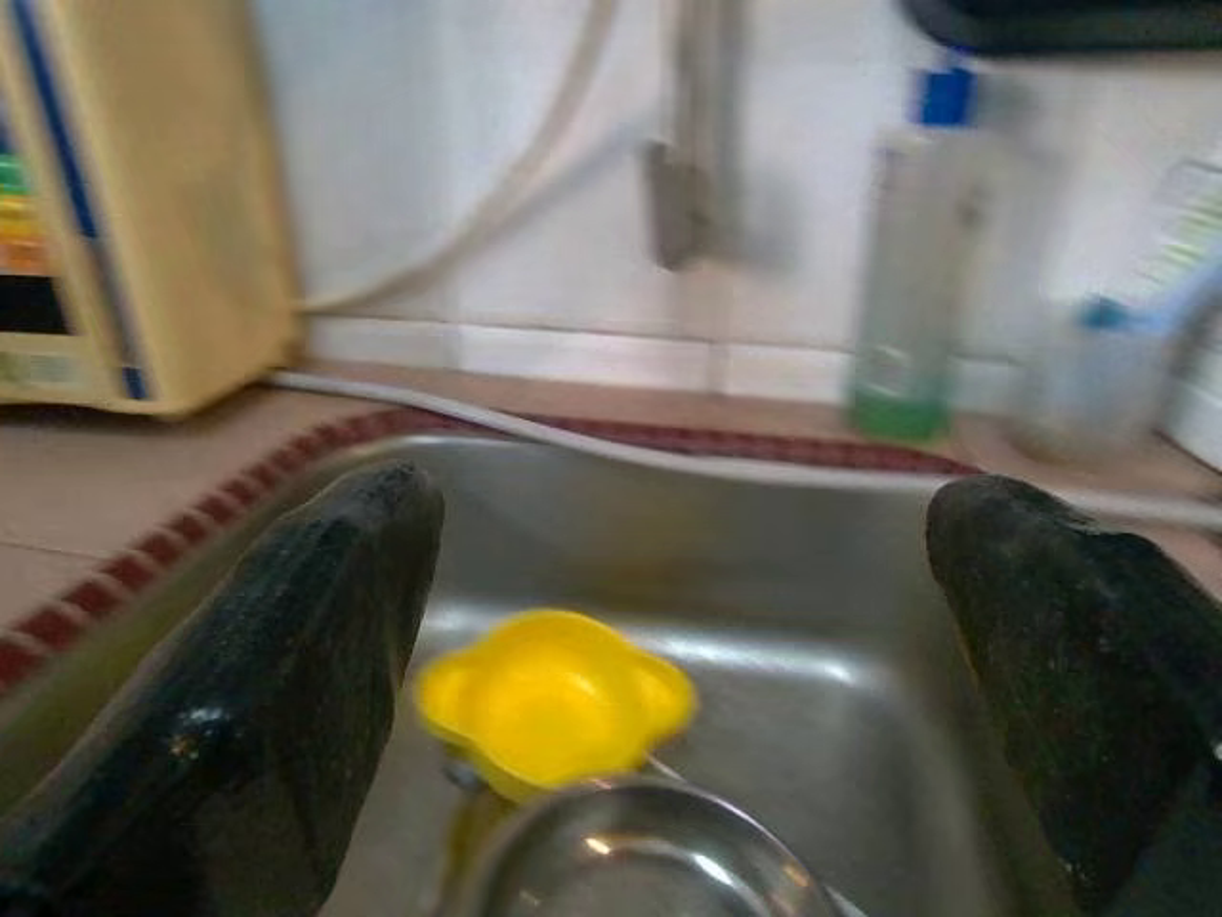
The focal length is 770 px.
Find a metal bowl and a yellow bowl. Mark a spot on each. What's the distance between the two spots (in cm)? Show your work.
Metal bowl: at (631, 849), depth ≈ 34.7 cm
Yellow bowl: at (548, 696), depth ≈ 44.3 cm
Offset across the image ≈ 5.9 cm
Depth offset = 44.3 − 34.7 = 9.6 cm
Straight-line distance = √(offset across the image² + depth offset²) = √(5.9² + 9.6²) = 11.3 cm
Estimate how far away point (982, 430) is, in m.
0.465
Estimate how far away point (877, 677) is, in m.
0.452
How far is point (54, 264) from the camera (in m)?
0.392
